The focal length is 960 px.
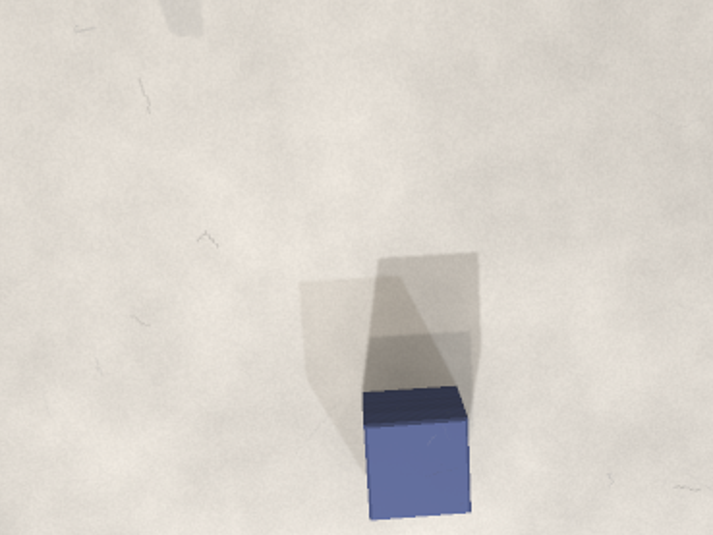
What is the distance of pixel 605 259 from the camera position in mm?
254

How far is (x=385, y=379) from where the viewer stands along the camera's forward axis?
260 mm

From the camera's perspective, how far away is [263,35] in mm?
242

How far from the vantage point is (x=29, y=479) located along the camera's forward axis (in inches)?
10.42

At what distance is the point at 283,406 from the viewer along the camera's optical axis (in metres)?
0.261

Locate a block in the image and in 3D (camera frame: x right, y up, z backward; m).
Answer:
(416, 452), at (0.015, -0.046, -0.237)

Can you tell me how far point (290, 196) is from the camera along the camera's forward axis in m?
0.250

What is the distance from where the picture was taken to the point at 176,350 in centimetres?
25.8

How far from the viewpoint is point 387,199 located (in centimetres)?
25.0
